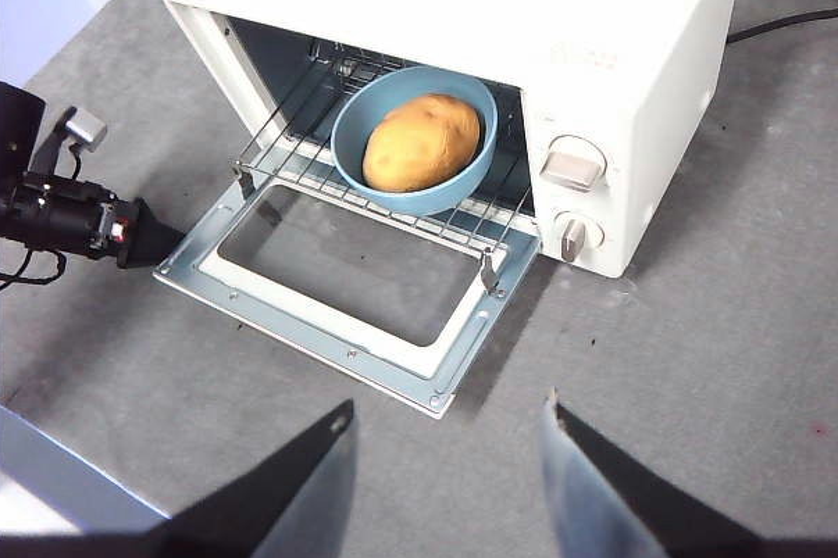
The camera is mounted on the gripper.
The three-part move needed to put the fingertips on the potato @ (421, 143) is 1.9 cm left, 1.5 cm up and 31.5 cm forward.
